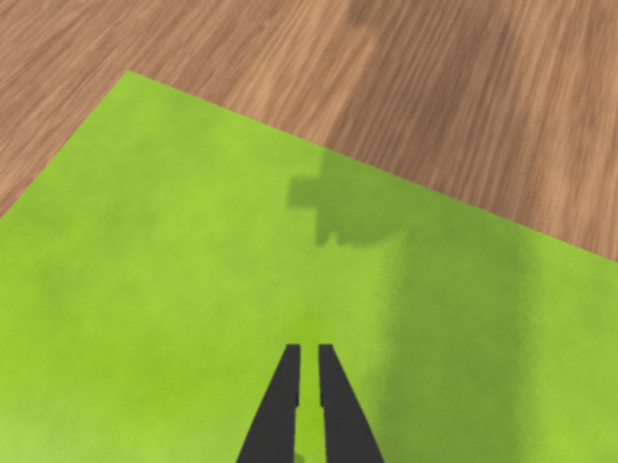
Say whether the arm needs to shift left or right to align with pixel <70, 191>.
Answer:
My answer: left.
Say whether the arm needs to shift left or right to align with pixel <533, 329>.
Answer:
My answer: right.
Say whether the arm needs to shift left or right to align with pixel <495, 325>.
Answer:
My answer: right.
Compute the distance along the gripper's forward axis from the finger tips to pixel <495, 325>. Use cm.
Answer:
I'd say 4cm.
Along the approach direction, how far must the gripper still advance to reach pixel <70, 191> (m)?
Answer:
0.10m ahead.
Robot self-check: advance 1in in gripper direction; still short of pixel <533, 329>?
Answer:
yes
